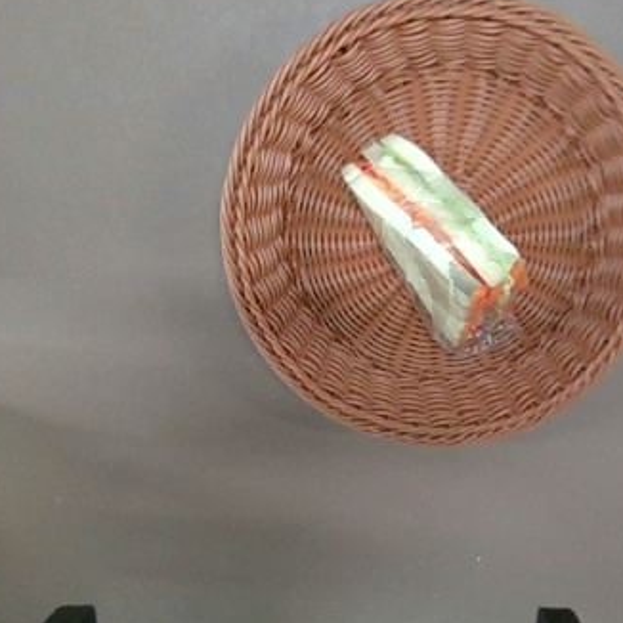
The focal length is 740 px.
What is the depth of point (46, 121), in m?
0.518
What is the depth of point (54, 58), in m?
0.506
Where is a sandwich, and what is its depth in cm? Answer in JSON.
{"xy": [436, 241], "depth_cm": 43.4}
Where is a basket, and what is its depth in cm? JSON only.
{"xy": [316, 323], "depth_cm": 54.4}
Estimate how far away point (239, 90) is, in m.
0.511
